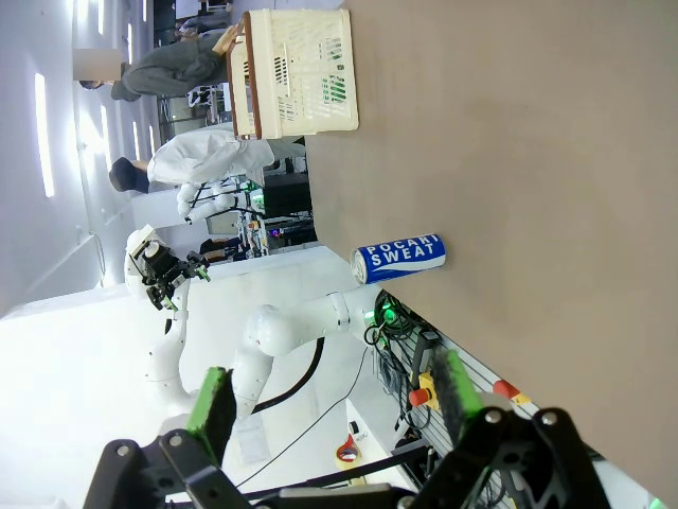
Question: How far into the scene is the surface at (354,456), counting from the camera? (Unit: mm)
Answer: 1270

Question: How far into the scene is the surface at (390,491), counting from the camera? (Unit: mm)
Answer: 82

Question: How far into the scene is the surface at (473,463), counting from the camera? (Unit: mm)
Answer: 80

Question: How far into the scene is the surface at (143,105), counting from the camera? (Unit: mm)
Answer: 5943

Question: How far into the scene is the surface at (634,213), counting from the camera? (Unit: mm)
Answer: 249

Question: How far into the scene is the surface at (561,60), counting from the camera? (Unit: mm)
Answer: 276

